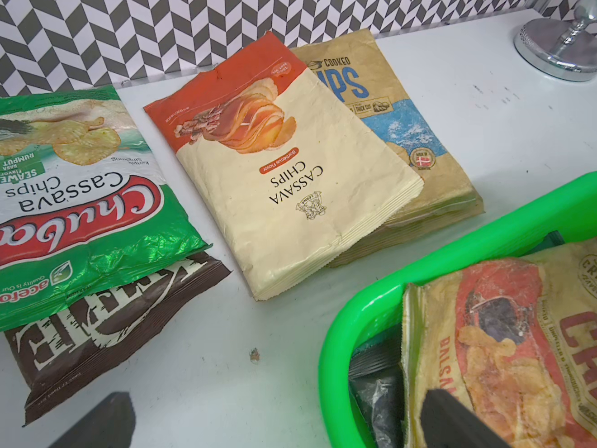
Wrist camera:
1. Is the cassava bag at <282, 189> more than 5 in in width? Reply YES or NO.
YES.
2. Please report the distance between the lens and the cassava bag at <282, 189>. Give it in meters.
The cassava bag at <282, 189> sits about 0.32 m away.
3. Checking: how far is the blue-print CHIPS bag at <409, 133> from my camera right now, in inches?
The depth is 15 in.
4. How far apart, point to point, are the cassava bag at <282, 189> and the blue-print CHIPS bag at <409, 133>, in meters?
Roughly 0.18 m in a straight line.
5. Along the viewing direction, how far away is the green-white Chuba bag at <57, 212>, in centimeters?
I'd say 27 cm.
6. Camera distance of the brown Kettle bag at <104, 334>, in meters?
0.24 m, roughly.
